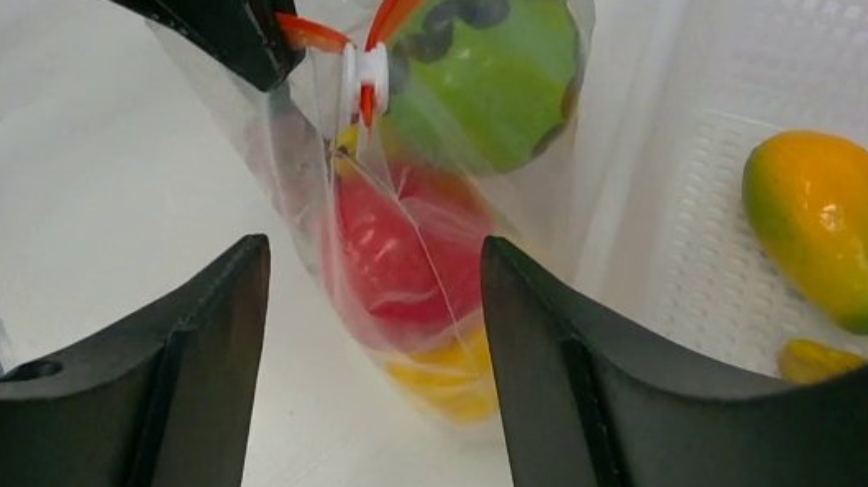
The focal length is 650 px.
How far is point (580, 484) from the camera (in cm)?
7.7
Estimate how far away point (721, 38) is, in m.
0.375
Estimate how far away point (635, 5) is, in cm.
46.9
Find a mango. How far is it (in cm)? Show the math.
Position in the image: (821, 200)
Opposite edges: (820, 133), (820, 309)
Apparent size = 309 - 133 = 176 px
Actual size: about 9.0 cm
Distance = focal length * actual size / apparent size = 650 * 9.0 / 176 = 33.2 cm
